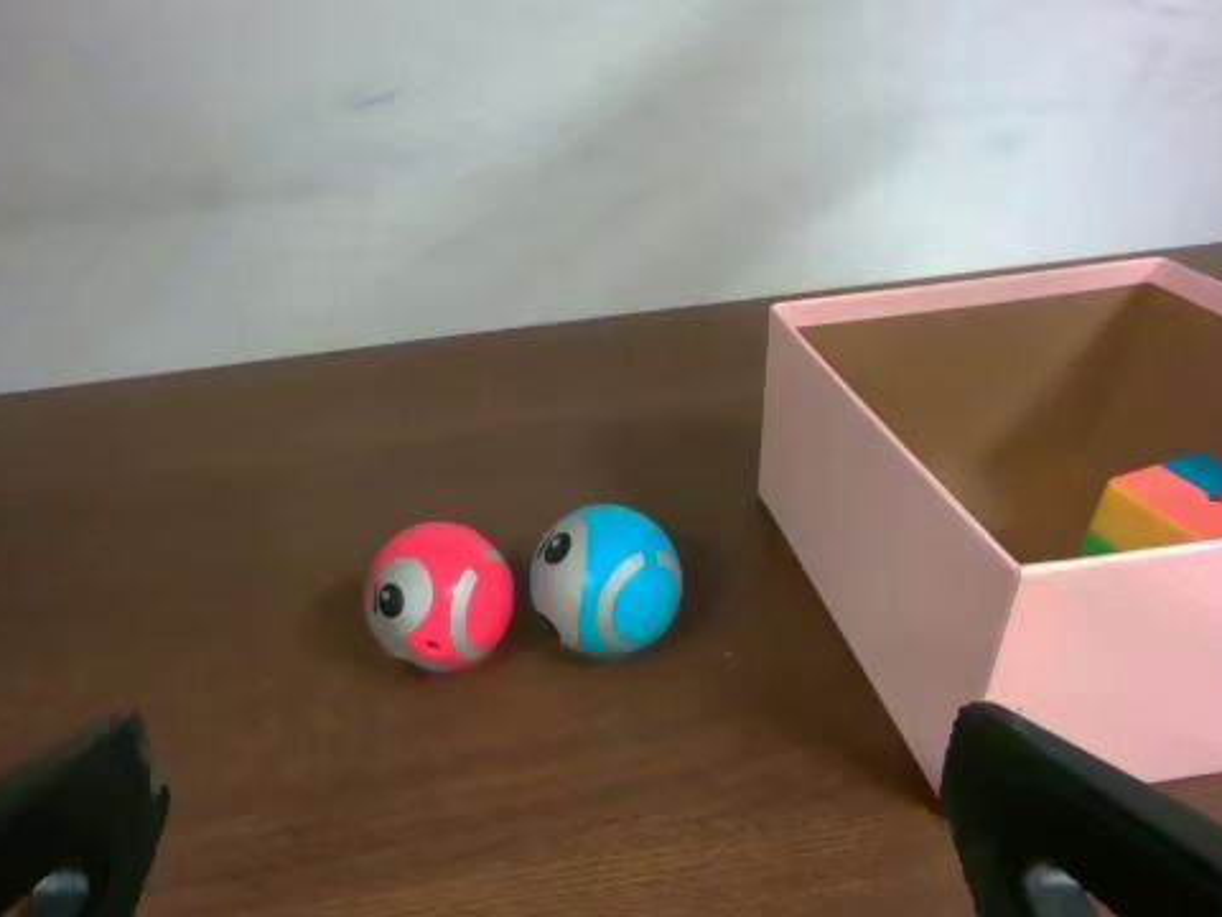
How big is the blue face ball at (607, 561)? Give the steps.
Physical size ≈ 5.5 cm
Edges: (607, 505), (607, 653)
Size in the image = 653 - 505 = 148 px
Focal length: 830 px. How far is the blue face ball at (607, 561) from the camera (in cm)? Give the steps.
Depth = focal length * physical size / size in the image = 830 * 5.5 / 148 = 30.8 cm
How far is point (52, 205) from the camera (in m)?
0.54
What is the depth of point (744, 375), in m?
0.53
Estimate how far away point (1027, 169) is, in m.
0.61
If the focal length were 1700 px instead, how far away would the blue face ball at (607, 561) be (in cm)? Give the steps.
Depth = focal length * physical size / size in the image = 1700 * 5.5 / 148 = 63.2 cm
